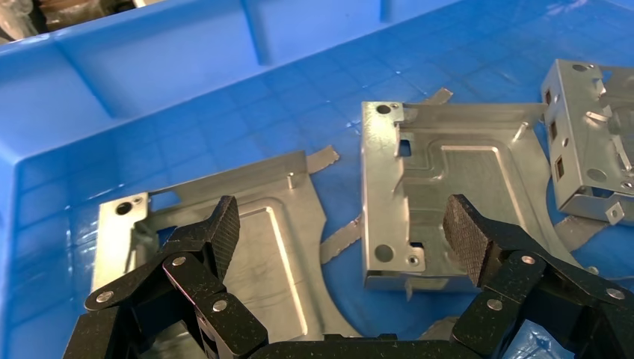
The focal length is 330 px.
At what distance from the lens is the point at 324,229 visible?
0.904 feet
